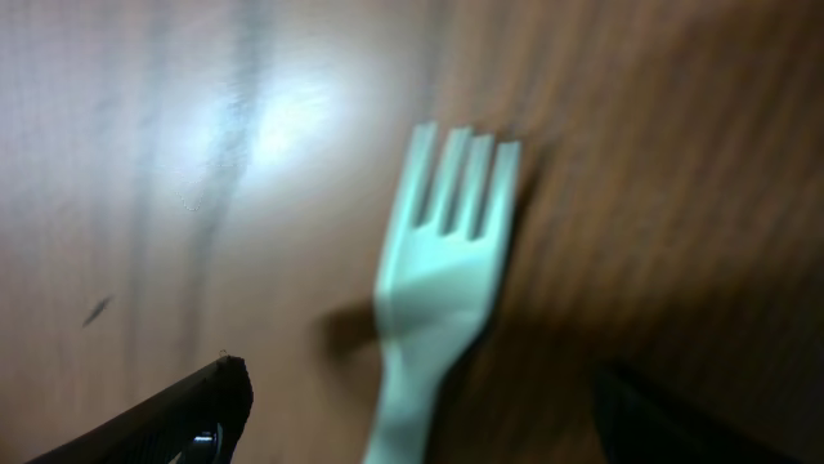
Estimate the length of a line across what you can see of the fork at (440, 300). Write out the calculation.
Real span ≈ 2.8 cm
Opposite edges: (376, 286), (491, 311)
Span in pixels = sqrt((491 - 376)^2 + (311 - 286)^2) = 118 px
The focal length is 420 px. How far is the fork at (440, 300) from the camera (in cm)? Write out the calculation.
Distance from the camera = focal length * real span / span in pixels = 420 * 2.8 / 118 = 10.0 cm
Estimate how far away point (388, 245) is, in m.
0.10
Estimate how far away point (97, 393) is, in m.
0.14
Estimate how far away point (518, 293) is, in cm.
9.7
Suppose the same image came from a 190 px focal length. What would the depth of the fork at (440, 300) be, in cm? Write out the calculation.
Distance from the camera = focal length * real span / span in pixels = 190 * 2.8 / 118 = 4.5 cm
